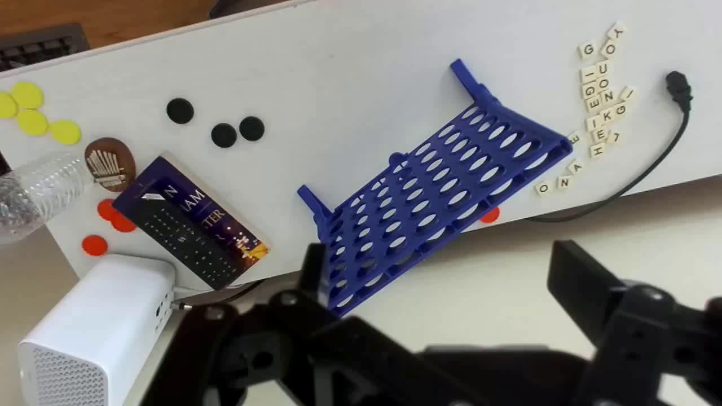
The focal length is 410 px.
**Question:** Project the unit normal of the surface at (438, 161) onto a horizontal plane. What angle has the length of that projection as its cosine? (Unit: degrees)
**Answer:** 0

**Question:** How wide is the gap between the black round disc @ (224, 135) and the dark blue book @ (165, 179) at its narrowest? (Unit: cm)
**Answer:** 4.7

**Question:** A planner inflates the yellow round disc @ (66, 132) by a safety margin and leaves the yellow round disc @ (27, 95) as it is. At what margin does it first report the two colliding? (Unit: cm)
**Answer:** 2.2

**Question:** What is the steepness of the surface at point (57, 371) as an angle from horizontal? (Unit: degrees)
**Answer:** 3

